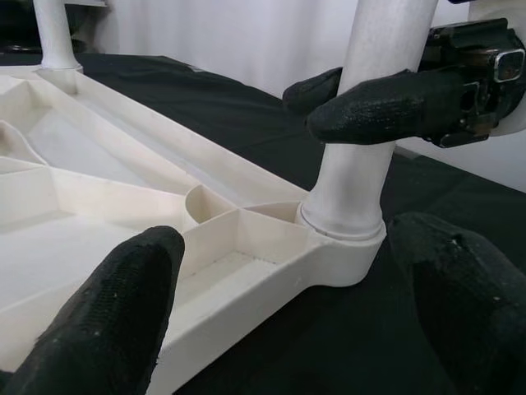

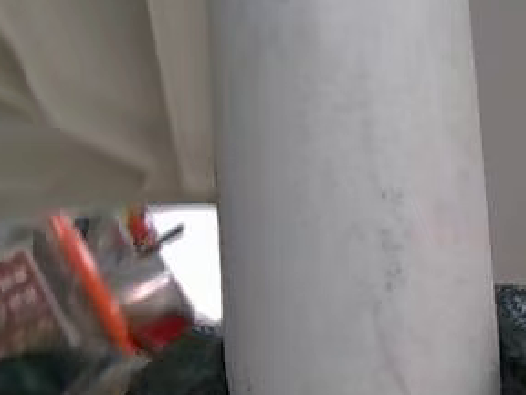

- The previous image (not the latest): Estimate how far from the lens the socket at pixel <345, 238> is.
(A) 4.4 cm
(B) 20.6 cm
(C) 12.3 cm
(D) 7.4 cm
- (B) 20.6 cm
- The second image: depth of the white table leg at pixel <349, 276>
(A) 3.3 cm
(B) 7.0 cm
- (B) 7.0 cm
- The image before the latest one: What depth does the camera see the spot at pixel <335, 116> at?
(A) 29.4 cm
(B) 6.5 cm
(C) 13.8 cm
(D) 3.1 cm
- (C) 13.8 cm
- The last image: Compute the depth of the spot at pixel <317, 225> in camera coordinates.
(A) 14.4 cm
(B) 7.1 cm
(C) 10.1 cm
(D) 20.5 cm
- (B) 7.1 cm
